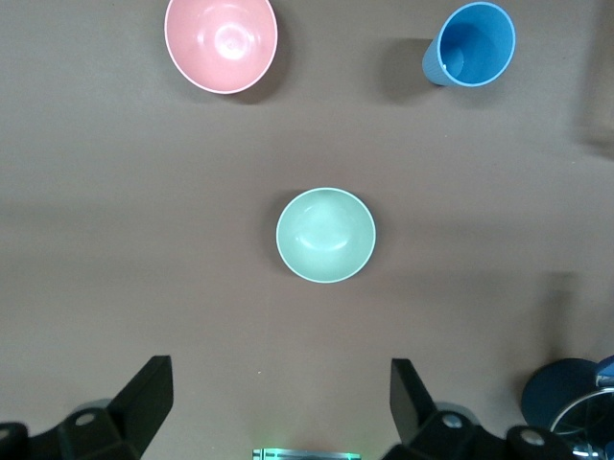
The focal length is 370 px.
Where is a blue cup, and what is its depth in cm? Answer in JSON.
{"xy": [470, 53], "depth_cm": 47.3}
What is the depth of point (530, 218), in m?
0.545
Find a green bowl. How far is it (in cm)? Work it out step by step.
Position in the image: (324, 227)
Edges: (276, 235), (375, 235)
Size in pixels = 375 - 276 = 99 px
Actual size: about 14.0 cm
Depth = focal length * actual size / size in pixels = 370 * 14.0 / 99 = 52.3 cm
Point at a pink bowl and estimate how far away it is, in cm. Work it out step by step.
Position in the image: (221, 40)
Edges: (167, 46), (275, 46)
Size in pixels = 275 - 167 = 108 px
Actual size: about 13.0 cm
Depth = focal length * actual size / size in pixels = 370 * 13.0 / 108 = 44.5 cm
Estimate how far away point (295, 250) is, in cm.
54.9
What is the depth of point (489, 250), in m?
0.559
